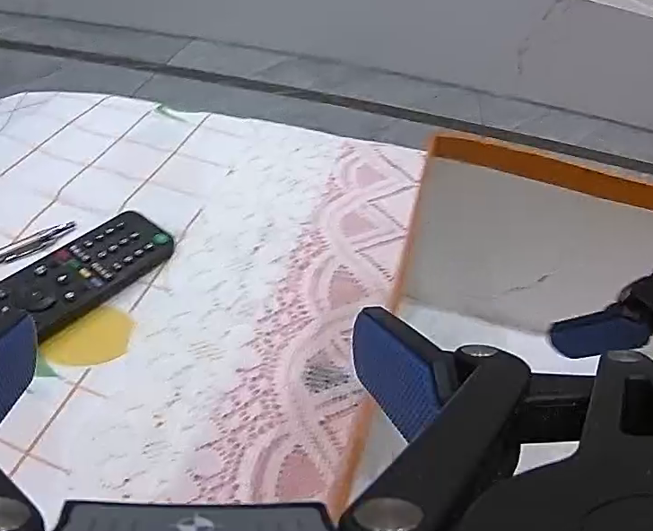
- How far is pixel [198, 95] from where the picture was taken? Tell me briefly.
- Approximately 144.6 centimeters.
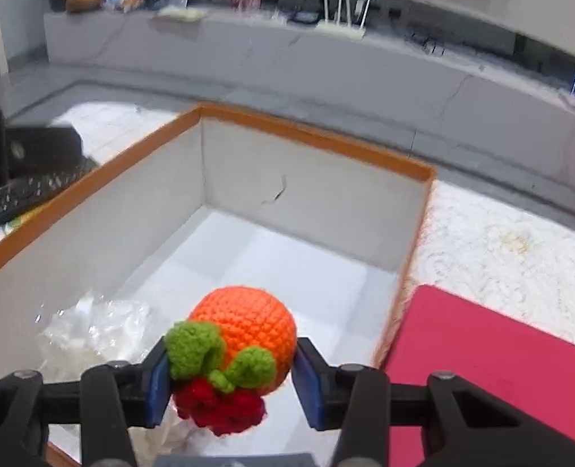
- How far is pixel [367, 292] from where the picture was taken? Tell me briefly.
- Approximately 35.2 centimeters.
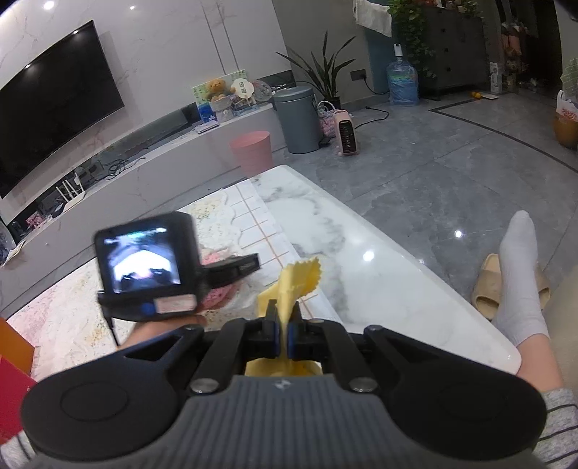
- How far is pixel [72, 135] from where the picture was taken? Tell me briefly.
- Approximately 119.3 centimeters.
